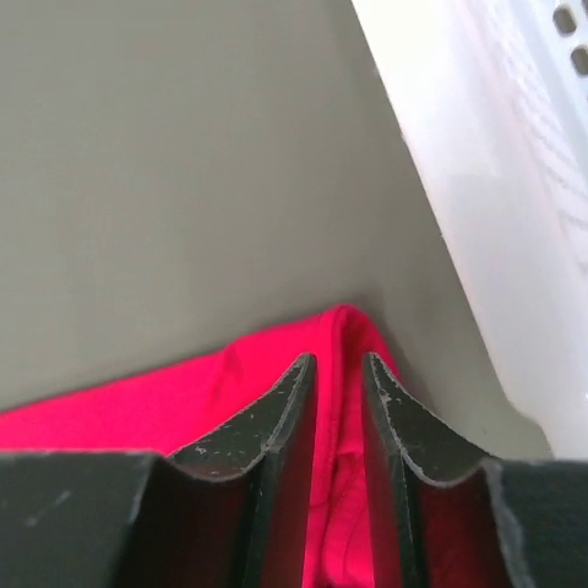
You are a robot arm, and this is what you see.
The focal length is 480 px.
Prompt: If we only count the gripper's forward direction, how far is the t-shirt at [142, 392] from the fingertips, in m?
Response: Estimated 0.029 m.

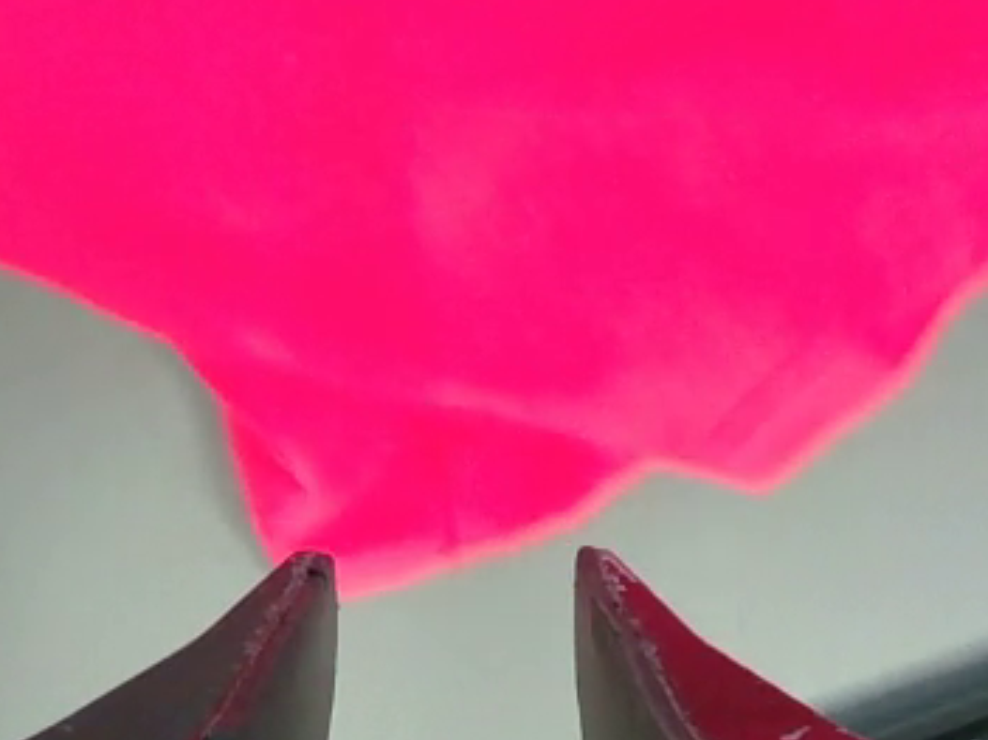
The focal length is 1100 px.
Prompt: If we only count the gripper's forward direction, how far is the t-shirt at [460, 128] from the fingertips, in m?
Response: Estimated 0.100 m.

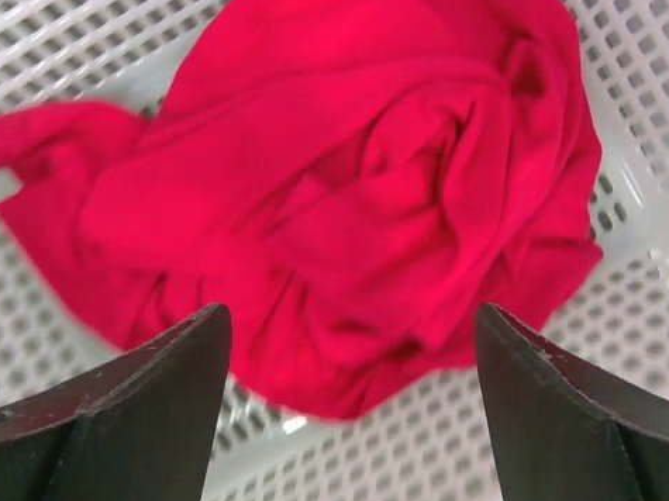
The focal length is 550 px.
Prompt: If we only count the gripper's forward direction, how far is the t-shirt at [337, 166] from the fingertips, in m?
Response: Estimated 0.094 m.

